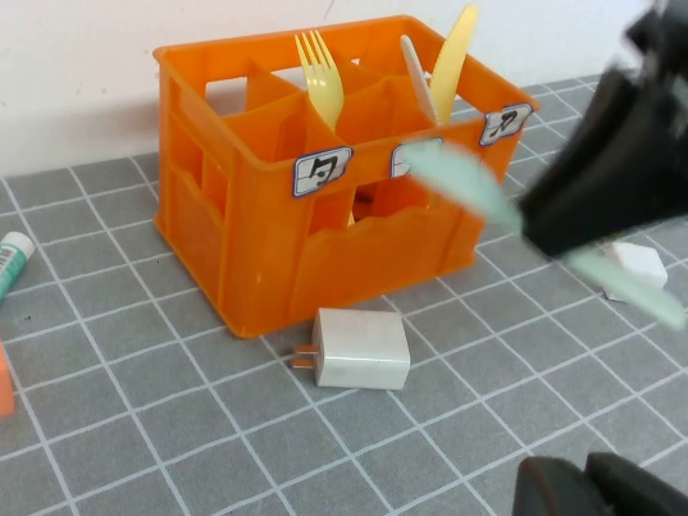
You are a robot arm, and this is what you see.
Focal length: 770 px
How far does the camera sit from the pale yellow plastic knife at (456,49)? Approximately 49.1 cm
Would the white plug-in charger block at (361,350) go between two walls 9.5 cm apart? Yes
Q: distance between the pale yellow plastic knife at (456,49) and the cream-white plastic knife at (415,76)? Approximately 3.3 cm
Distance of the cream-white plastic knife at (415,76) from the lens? Approximately 48.6 cm
